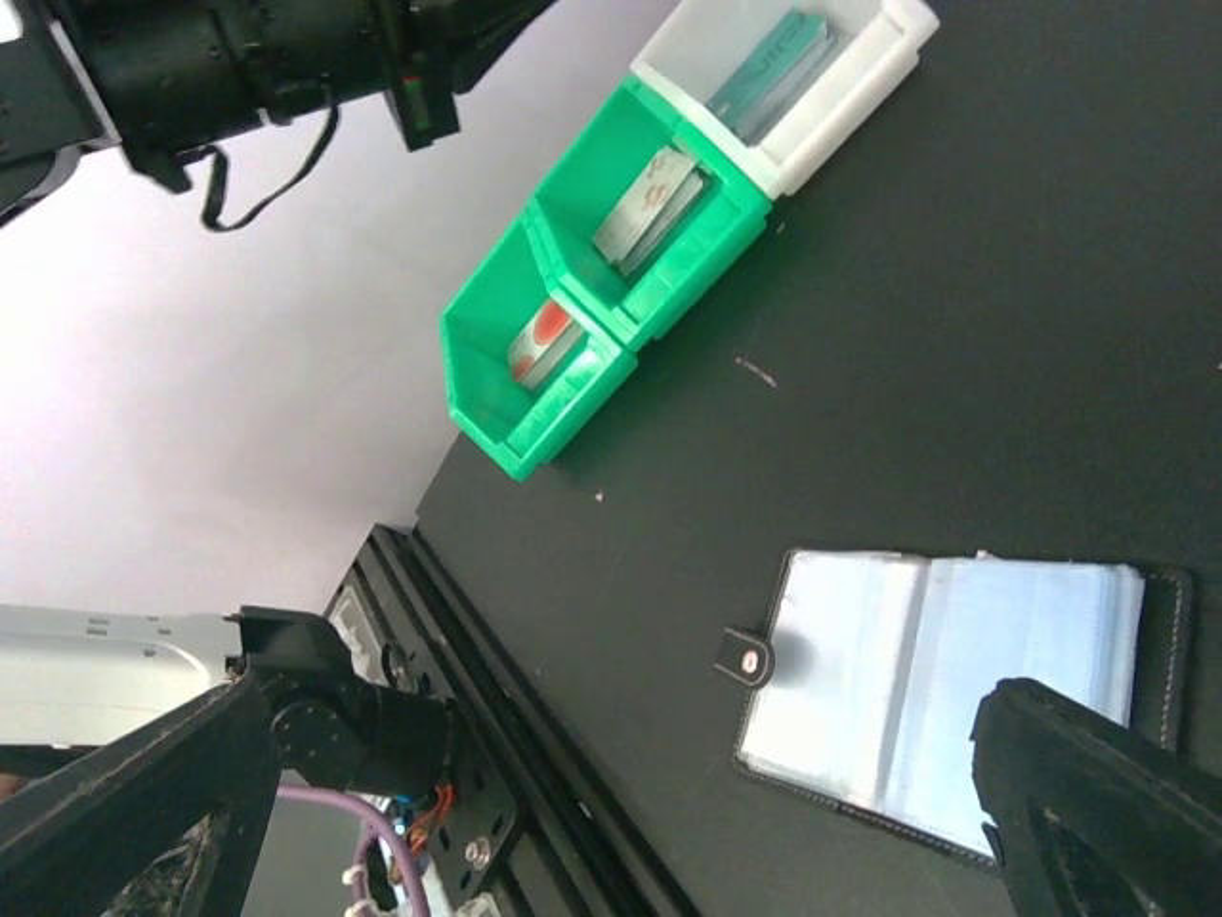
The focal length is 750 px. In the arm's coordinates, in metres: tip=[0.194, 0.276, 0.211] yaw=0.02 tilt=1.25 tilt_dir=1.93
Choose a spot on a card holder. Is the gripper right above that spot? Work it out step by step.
Card holder: pixel (1169, 600)
Spot straight below the gripper: (1134, 892)
Error right in the picture ≈ 0.040 m
Error up in the picture ≈ 0.074 m
Picture right, in the arm's axes = (cos(yaw), sin(yaw)) = (cos(0.02), sin(0.02)) = (1.000, 0.020)
Picture up, in the arm's axes = (-sin(yaw), cos(yaw)) = (-0.020, 1.000)
Move = error right × picture right + error up × picture up = 0.040 × (1.000, 0.020) + 0.074 × (-0.020, 1.000) = (0.039, 0.075) m
Goal = tip + move = (0.194, 0.276) + (0.039, 0.075) = (0.233, 0.351) m
Length of the move = √(0.039² + 0.075²) = 0.085 m
Lined up (within 0.02 m)? 0.085 ≥ 0.02, so no
